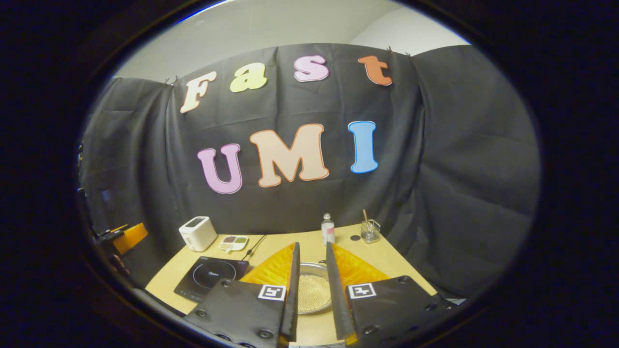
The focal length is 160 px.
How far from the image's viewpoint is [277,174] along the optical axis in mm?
793

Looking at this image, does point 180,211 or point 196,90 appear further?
point 180,211

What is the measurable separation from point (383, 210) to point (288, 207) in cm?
61.0

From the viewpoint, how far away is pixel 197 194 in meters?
0.788

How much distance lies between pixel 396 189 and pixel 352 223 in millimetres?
379

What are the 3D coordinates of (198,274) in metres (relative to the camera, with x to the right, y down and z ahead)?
(-0.471, 0.463, 0.397)

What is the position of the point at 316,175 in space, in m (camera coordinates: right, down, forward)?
(0.039, -0.011, 0.814)

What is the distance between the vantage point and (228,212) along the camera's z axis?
82.2cm

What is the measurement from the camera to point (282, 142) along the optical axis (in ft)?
2.477

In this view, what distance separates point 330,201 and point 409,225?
65.1cm

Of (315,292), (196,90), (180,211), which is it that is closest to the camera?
(315,292)

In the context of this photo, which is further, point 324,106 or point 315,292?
point 324,106

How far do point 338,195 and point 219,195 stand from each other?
696mm

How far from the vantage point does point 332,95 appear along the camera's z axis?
28.54 inches

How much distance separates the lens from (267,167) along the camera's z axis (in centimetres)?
77.7

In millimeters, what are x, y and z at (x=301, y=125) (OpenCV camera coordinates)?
(-41, -304, 748)

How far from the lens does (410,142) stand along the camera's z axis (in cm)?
85.0

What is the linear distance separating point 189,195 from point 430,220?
1.591 metres

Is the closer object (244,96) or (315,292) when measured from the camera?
(315,292)

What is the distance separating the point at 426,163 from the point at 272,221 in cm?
107.6

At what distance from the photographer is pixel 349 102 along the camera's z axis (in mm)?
742

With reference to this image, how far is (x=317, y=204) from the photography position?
854mm

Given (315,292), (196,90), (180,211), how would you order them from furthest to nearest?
(180,211)
(196,90)
(315,292)
